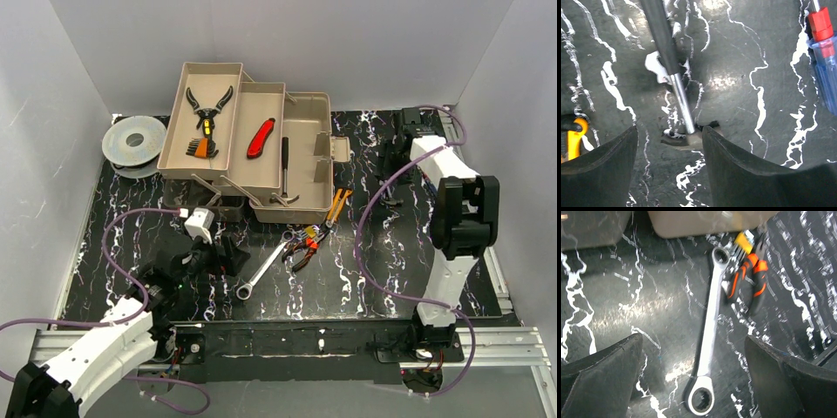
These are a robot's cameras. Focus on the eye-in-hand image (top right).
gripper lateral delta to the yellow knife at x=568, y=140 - Left: 10.4 centimeters.
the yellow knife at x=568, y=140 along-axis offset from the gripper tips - 1.9 centimeters.
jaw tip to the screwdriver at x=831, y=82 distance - 15.4 centimeters.
